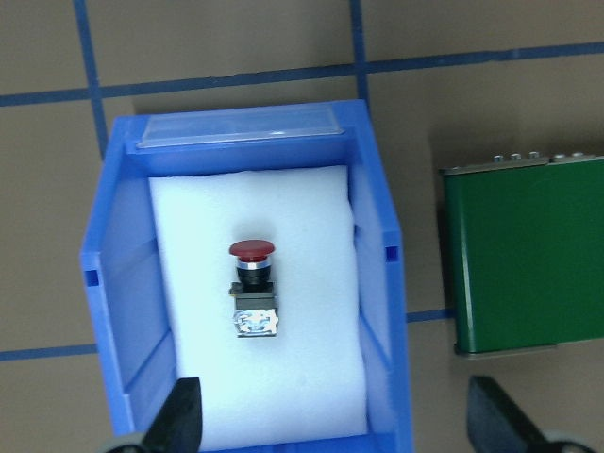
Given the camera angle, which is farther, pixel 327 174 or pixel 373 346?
pixel 327 174

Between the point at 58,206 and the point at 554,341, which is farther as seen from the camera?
the point at 58,206

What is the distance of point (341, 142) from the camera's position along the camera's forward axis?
0.338 meters

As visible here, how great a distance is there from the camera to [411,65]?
39.6cm

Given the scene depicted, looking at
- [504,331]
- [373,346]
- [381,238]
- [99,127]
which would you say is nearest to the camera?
[381,238]

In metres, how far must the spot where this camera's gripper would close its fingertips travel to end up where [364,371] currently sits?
0.253

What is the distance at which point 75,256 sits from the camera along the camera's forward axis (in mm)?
411

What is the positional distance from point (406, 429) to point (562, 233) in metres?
0.202

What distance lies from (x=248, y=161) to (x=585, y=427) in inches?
17.58

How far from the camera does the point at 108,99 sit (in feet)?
1.280

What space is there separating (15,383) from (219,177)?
11.54 inches

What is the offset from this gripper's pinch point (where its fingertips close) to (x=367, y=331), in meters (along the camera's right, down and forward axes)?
(0.039, 0.028, 0.199)

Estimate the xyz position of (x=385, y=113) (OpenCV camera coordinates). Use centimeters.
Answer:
(7.4, -10.5, 40.1)

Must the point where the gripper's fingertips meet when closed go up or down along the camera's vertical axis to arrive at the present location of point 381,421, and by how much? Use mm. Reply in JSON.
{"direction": "down", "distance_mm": 94}

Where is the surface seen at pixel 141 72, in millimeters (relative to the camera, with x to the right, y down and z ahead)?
(-145, -138, 388)

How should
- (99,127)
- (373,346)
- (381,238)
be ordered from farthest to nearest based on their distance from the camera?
1. (99,127)
2. (373,346)
3. (381,238)

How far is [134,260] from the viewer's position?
13.02 inches

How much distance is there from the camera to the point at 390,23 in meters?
0.390

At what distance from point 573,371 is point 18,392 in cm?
56.0

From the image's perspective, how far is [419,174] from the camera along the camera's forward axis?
41.0cm

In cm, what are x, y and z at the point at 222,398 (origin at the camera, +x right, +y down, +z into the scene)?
(-7.5, 15.6, 40.0)

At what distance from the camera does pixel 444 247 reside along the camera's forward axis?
0.420 meters

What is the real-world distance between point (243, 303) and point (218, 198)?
91 mm

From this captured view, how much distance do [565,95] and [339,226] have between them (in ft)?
0.809

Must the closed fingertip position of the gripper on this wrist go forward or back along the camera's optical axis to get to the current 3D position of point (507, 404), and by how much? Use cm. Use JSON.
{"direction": "back", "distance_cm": 3.6}

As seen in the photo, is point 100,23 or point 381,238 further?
point 100,23

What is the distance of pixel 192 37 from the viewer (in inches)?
15.15
